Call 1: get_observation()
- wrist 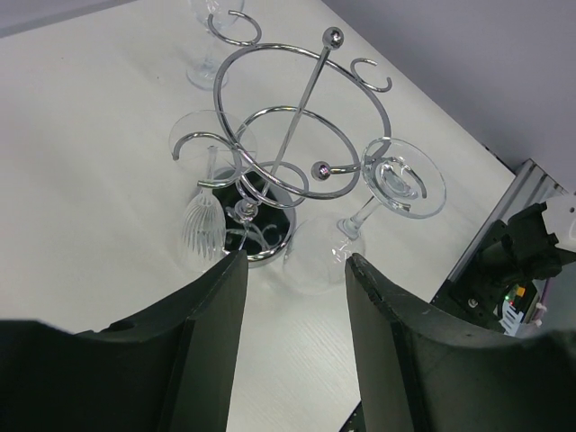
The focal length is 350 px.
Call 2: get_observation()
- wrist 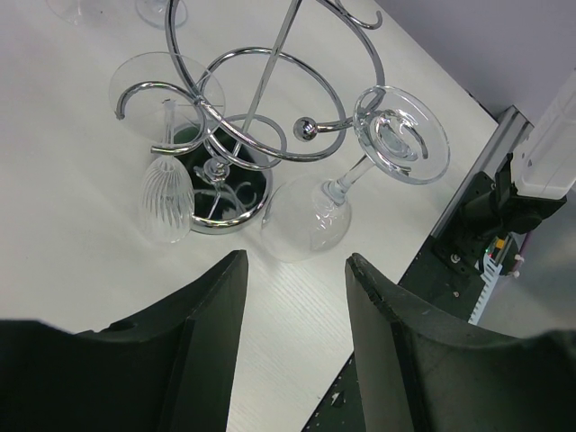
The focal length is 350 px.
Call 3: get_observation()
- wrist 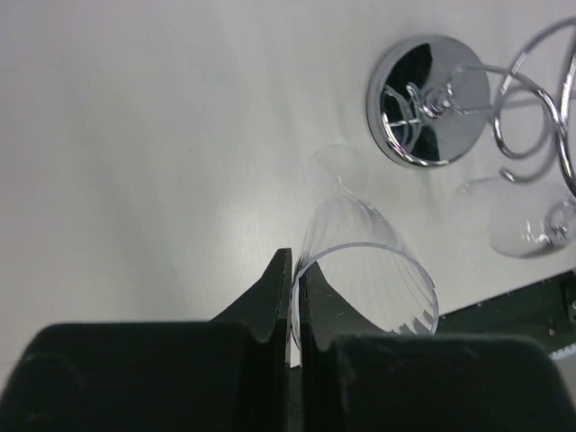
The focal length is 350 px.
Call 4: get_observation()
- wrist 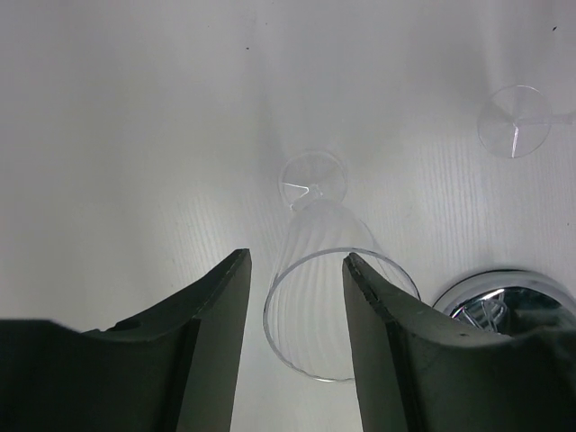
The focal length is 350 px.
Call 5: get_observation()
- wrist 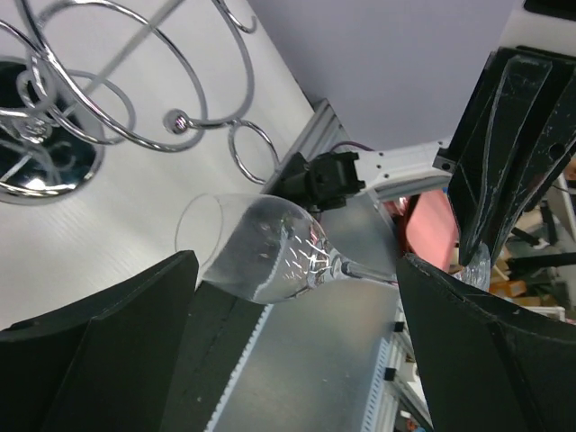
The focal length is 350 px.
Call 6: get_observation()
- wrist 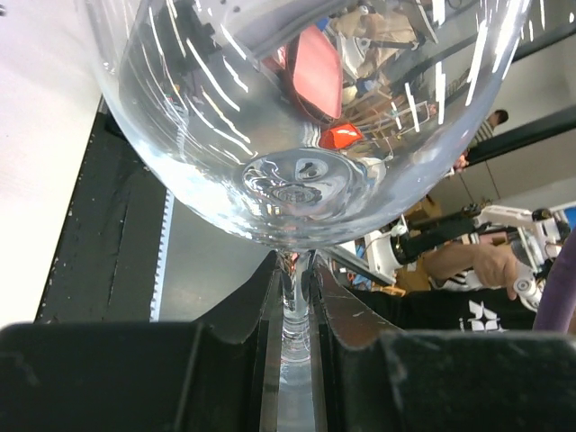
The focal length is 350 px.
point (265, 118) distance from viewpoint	94 millimeters.
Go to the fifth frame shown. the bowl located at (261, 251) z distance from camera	232 millimeters.
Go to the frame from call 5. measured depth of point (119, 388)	88 millimeters.
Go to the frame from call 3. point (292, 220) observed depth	400 millimeters.
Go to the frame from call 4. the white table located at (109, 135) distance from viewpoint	323 millimeters.
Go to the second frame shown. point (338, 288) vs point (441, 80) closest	Point (338, 288).
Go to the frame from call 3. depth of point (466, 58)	392 millimeters.
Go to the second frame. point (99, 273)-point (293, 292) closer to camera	Point (99, 273).
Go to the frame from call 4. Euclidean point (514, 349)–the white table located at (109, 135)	356 millimeters.
